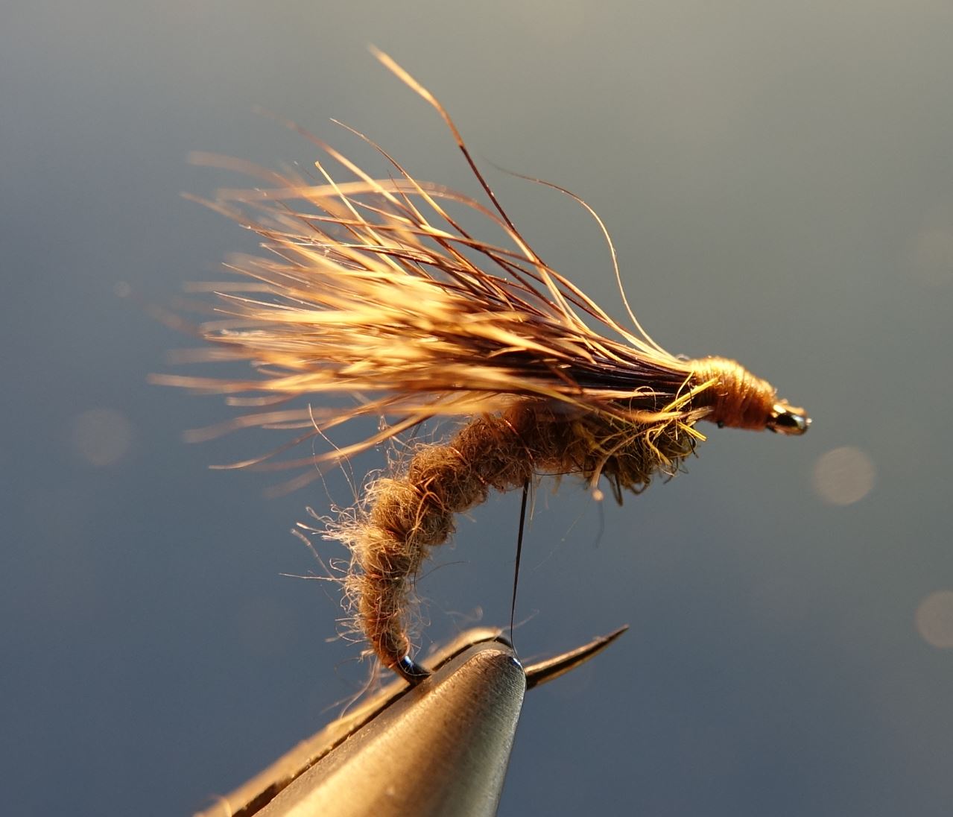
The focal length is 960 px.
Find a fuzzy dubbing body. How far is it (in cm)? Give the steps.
Pixel: (470, 484)
Edge pixels: (347, 581), (673, 423)
Size in the image = sqrt((673 - 347)^2 + (581 - 423)^2) = 362 px
Real size: about 1.0 cm
Depth = focal length * real size / size in the image = 960 * 1.0 / 362 = 2.7 cm
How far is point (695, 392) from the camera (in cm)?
2.8
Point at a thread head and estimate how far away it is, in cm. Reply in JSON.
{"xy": [743, 399], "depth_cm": 2.8}
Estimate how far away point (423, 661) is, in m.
0.03
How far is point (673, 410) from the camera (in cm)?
2.8
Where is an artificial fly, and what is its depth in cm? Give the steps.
Pixel: (442, 358)
Edge pixels: (228, 267), (795, 434)
Size in the image = sqrt((795 - 228)^2 + (434 - 267)^2) = 591 px
Real size: about 1.6 cm
Depth = focal length * real size / size in the image = 960 * 1.6 / 591 = 2.6 cm
